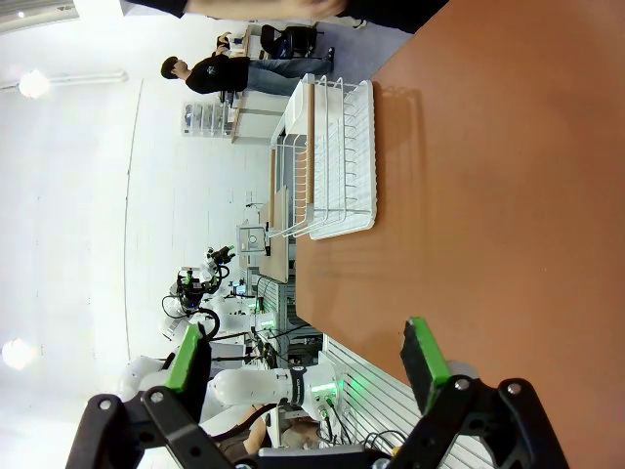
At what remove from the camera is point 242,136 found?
3420 millimetres

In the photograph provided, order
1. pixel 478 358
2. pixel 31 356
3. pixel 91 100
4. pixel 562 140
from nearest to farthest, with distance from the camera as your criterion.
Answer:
pixel 562 140, pixel 478 358, pixel 31 356, pixel 91 100

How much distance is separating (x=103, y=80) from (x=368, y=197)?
3.59 m

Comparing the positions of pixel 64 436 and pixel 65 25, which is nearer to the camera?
pixel 65 25

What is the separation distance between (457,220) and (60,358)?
365.3cm

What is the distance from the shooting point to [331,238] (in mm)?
1033

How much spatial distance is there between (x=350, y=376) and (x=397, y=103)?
2.293 ft

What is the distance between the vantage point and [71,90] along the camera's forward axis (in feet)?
9.42

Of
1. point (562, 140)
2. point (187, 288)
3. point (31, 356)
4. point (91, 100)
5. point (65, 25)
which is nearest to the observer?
point (562, 140)

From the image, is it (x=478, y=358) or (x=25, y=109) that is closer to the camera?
(x=478, y=358)

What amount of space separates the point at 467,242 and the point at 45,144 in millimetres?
3860

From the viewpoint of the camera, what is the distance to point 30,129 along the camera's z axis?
106.38 inches

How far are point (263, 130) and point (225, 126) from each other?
388mm

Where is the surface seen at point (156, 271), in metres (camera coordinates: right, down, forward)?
(-1.459, 0.277, 3.074)

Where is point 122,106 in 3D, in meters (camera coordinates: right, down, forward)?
(-1.937, -1.375, 3.051)

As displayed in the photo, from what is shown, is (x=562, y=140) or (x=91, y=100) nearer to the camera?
(x=562, y=140)

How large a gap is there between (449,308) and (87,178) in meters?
3.47

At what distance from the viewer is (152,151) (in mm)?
3129

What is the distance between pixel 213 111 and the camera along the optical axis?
10.821ft

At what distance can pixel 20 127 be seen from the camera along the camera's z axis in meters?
2.66

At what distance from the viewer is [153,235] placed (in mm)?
3086

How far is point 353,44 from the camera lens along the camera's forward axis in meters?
2.67

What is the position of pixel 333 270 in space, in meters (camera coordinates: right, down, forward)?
(0.058, 0.083, 1.015)
